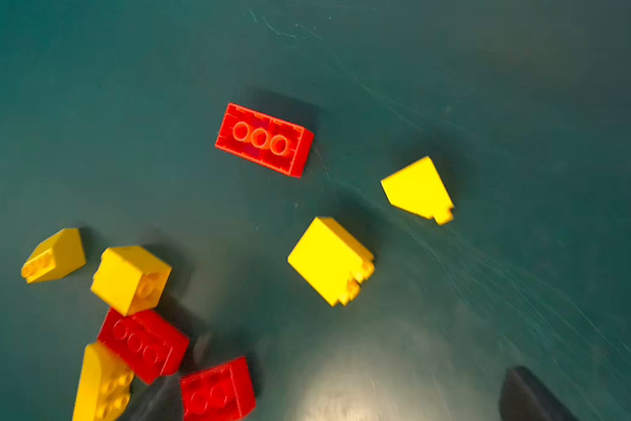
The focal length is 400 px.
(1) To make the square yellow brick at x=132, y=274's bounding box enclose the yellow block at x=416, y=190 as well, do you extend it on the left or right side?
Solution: right
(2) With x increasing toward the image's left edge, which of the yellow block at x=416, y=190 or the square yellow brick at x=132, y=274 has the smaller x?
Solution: the yellow block
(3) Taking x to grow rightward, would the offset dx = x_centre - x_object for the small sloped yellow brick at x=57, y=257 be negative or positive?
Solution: positive
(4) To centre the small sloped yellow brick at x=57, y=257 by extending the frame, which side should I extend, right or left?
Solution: left
